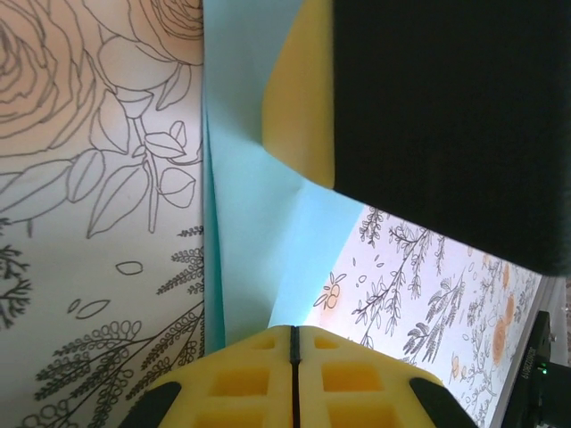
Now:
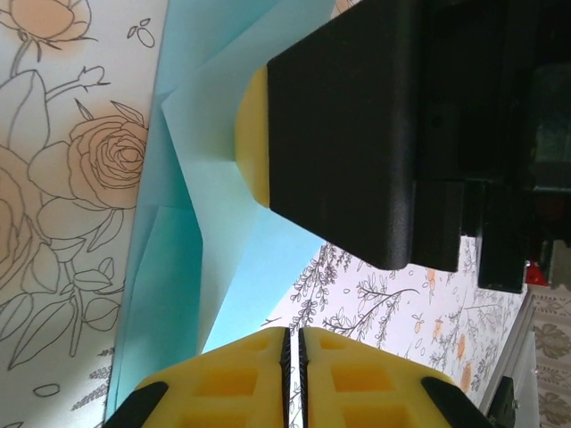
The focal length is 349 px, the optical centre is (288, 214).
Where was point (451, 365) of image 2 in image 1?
[498, 294]
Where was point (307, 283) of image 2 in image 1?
hidden
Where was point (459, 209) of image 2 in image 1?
moved
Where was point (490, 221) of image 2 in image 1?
moved
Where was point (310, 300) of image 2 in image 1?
hidden
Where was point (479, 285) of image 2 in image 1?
moved
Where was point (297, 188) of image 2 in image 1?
moved
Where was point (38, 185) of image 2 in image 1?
[95, 15]
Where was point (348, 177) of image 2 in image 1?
moved
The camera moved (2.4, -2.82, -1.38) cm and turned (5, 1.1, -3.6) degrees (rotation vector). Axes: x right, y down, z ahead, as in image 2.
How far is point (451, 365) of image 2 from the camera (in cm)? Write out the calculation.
Same point in image 1: (498, 294)
Lens distortion: small
With the camera's turn undone = (498, 294) rotated by (-5, -1.1, 3.6) degrees = (488, 339)
Parallax in x = 488 - 451 = 37 px
Pixels from centre = 488 - 288 = 200 px
Depth = (focal length * move right - pixels from centre * move ahead) / parallax = (349 * 2.4 - 200 * (-1.38)) / 37 = (837.6 - (-276)) / 37 = 1113.6 / 37 = 30.1 cm
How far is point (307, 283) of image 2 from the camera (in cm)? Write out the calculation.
Same point in image 1: hidden, so can't triangulate
Depth by eye ~ 15.7 cm
